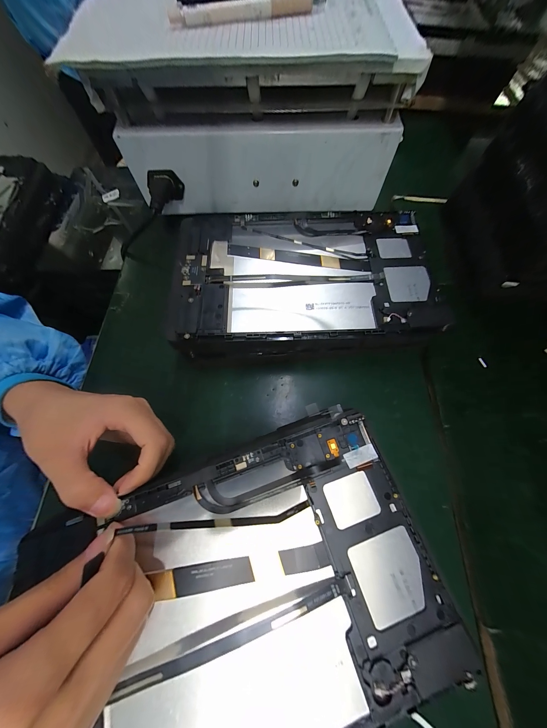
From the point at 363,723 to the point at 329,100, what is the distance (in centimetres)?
44.8

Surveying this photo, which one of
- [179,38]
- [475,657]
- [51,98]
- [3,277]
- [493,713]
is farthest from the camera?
[51,98]

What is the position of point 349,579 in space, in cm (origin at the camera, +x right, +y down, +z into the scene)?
(4.5, 13.0, 14.0)

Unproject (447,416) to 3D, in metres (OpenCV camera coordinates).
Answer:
(0.162, 0.049, 0.216)

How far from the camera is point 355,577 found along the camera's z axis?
141 millimetres

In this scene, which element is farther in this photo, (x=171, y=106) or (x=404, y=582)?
(x=171, y=106)

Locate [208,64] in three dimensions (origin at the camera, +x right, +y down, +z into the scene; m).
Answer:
(-0.053, -0.245, 0.190)

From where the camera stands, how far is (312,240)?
9.42 inches

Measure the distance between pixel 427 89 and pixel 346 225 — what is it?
0.43 metres

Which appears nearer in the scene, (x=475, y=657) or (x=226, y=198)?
(x=475, y=657)

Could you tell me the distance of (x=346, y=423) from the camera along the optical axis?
173mm

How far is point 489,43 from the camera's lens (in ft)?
1.22

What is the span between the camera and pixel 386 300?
0.695 ft

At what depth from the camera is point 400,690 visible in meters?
0.12

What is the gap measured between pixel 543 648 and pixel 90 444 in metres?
0.34

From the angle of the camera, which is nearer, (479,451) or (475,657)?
(475,657)

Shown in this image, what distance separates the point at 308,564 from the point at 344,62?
37.8cm

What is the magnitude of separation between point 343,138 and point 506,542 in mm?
398

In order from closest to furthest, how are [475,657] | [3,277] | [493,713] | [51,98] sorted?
[475,657], [493,713], [3,277], [51,98]

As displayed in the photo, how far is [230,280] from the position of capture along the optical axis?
0.718 feet

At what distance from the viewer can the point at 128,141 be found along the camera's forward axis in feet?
0.81

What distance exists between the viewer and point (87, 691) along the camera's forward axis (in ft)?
0.31

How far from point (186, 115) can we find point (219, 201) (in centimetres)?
8.0
